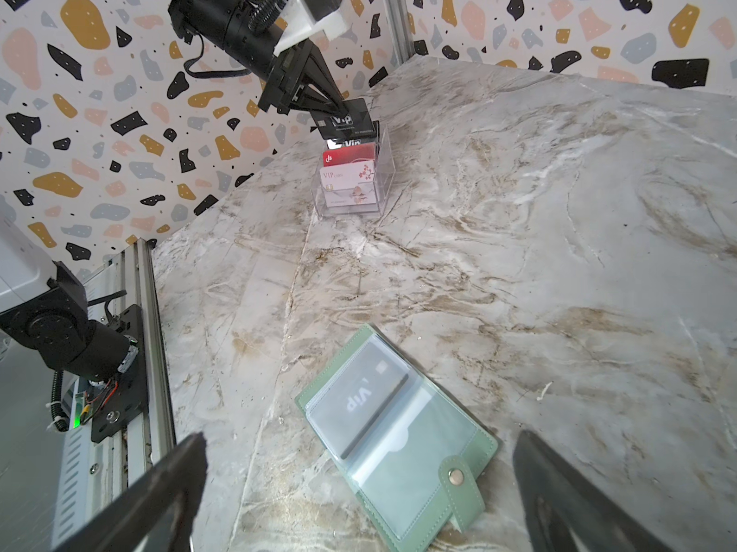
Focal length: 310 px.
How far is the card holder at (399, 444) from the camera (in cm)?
24.6
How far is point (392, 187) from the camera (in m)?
0.46
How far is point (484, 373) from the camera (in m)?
0.27
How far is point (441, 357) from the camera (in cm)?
29.0
